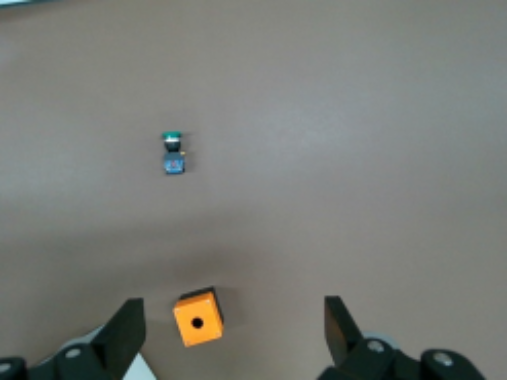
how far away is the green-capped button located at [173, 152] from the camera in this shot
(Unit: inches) The depth is 23.0 inches.
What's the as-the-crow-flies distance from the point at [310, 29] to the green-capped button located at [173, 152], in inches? Looks like 13.9 inches.
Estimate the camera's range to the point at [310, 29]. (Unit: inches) Roughly 23.0 inches from the viewpoint.
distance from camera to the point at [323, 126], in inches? Roughly 23.7 inches from the viewpoint.
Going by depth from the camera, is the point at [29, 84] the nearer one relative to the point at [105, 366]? no
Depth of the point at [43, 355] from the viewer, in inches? It's roughly 25.2 inches from the lens.
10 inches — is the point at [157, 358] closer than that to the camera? no
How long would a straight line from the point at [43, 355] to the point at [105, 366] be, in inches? Looks like 28.2 inches.
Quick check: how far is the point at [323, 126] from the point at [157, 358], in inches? Roughly 23.4 inches.
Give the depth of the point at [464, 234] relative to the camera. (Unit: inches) Maybe 24.4 inches.
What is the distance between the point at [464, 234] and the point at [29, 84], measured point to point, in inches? Around 36.2 inches.
